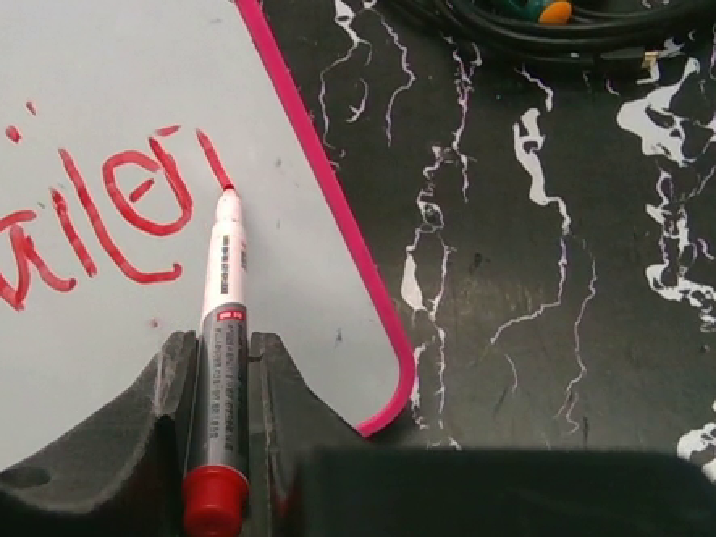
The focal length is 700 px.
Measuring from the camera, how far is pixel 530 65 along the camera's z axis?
352 millimetres

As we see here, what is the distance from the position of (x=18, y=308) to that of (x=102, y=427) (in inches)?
5.65

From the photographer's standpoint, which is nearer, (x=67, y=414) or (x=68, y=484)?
(x=68, y=484)

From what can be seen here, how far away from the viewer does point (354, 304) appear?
0.241m

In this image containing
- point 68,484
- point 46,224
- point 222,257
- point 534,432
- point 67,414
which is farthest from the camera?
point 534,432

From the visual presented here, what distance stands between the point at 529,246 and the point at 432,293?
4.6cm

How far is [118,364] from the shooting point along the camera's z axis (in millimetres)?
226

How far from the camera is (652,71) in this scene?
13.54 inches

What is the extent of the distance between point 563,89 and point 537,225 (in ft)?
0.244

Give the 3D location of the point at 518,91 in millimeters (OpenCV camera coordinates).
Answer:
(75, -85, 350)

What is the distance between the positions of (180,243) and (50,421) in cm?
7.8

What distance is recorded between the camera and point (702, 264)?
30.0cm

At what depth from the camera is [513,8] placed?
341mm

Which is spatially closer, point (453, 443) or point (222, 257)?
point (222, 257)

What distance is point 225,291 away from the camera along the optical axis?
15.4 cm

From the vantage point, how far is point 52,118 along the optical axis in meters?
0.194

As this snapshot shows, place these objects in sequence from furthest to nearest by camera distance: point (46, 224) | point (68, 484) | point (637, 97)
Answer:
point (637, 97)
point (46, 224)
point (68, 484)

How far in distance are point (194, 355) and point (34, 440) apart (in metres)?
0.135

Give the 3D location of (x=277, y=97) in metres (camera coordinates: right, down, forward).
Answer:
(-0.025, -0.051, 0.209)

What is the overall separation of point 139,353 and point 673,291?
0.209 m

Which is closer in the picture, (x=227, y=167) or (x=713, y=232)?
(x=227, y=167)

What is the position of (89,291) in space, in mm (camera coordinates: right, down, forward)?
(-86, 8, 214)

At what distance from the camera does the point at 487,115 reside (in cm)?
34.6
